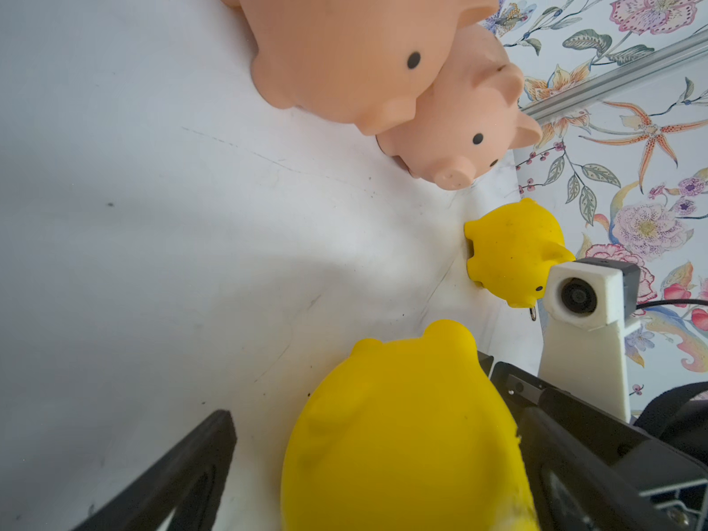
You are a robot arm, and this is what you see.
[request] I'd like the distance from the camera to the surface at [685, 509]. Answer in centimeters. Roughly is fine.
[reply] 10
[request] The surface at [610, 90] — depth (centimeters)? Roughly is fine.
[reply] 63
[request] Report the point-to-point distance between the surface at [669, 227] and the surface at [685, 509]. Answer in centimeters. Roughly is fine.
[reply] 72
